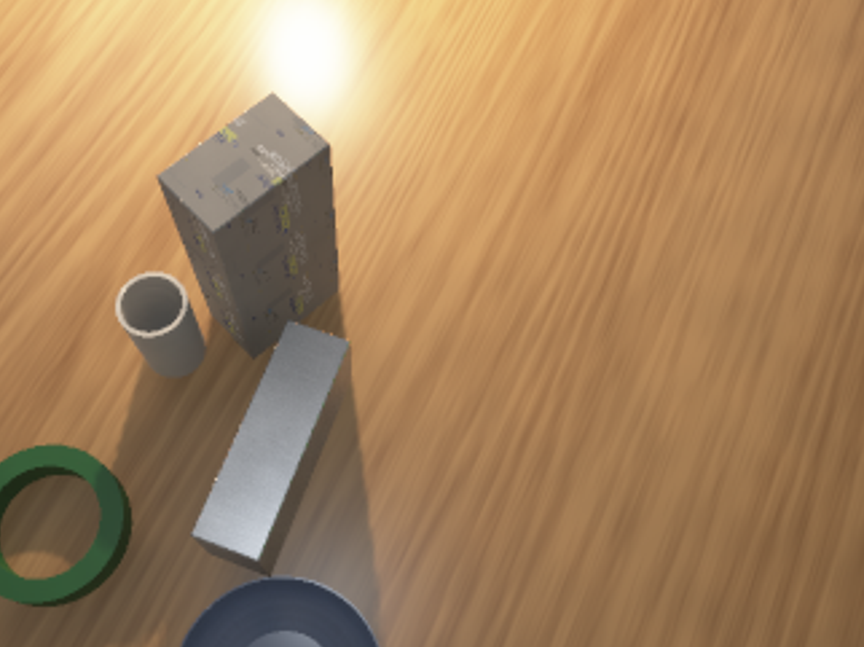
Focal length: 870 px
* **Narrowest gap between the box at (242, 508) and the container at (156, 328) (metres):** 0.063
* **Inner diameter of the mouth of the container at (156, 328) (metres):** 0.041
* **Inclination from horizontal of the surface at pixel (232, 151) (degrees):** 0
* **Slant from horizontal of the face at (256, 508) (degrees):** 0
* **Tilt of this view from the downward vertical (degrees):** 25
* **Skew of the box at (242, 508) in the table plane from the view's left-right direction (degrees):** 71
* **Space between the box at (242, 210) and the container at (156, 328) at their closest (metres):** 0.014
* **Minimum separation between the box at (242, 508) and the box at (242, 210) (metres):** 0.020
